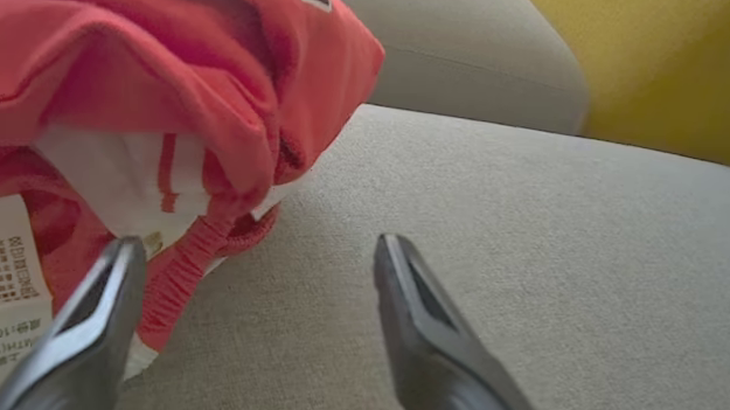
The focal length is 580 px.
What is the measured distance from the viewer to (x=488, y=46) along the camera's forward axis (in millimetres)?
645

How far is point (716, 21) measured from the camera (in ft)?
2.391

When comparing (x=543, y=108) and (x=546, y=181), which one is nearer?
(x=546, y=181)

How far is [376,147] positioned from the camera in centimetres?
36.9

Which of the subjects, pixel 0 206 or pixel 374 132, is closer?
pixel 0 206

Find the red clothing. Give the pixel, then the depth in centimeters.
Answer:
(68,32), 11.5 centimeters

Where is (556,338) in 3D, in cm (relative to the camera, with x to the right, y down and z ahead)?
(9.6, 6.8, 33.0)

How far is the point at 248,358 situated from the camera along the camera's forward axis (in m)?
0.223

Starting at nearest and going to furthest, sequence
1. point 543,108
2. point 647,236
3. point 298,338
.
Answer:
point 298,338
point 647,236
point 543,108

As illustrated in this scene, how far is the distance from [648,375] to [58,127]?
0.330m

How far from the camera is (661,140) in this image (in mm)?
820

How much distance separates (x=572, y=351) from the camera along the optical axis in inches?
12.97

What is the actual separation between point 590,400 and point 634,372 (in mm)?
49

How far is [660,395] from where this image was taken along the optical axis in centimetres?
34.5

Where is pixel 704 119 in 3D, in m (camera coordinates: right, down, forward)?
(0.408, -0.106, 0.790)

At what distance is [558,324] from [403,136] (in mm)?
144

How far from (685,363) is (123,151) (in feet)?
1.154

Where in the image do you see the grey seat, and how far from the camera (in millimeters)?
(558, 325), 337 millimeters

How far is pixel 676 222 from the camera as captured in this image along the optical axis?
20.18 inches
